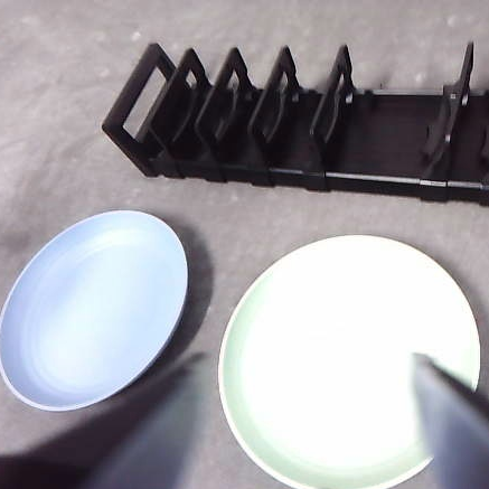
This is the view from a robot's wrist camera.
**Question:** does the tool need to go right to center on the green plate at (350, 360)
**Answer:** yes

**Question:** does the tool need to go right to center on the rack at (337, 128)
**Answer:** yes

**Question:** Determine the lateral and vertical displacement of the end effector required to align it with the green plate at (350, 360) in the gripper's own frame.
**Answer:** 2.6 centimeters to the right, 14.3 centimeters down

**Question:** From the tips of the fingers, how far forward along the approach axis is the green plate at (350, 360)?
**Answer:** 24.2 centimeters

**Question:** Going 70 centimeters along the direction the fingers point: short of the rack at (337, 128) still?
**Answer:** no

